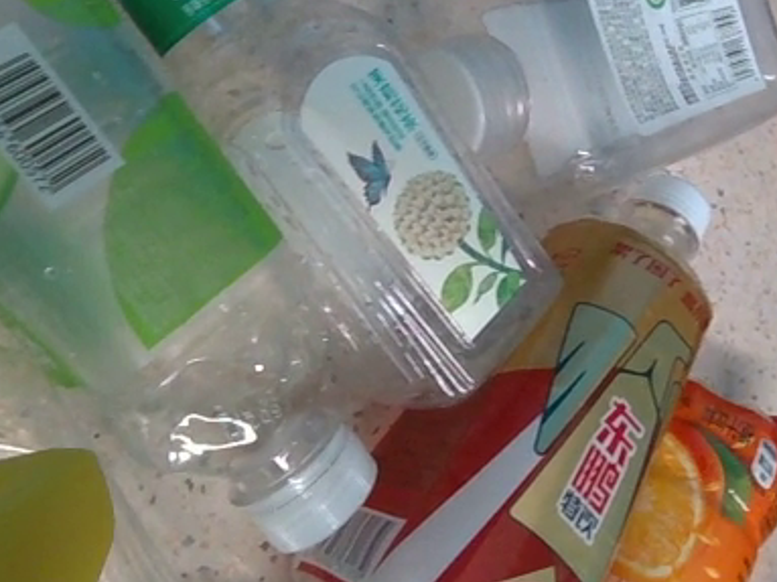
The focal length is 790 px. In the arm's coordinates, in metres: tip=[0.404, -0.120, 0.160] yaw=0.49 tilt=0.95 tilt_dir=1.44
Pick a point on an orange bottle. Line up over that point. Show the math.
Orange bottle: pixel (715, 493)
Spot straight below the gripper: (204, 450)
Error right in the image ≈ 0.154 m
Error up in the image ≈ -0.017 m
Image right, in the arm's axes = (cos(yaw), sin(yaw)) = (cos(0.49), sin(0.49)) = (0.882, 0.471)
Image up, in the arm's axes = (-sin(yaw), cos(yaw)) = (-0.471, 0.882)
Move = error right × image right + error up × image up = 0.154 × (0.882, 0.471) + (-0.017) × (-0.471, 0.882) = (0.144, 0.058) m
Goal = tip + move = (0.404, -0.120) + (0.144, 0.058) = (0.548, -0.062) m
Distance to move = √(0.144² + 0.058²) = 0.155 m
Already lined up (within 0.02 m)? 0.155 ≥ 0.02, so no
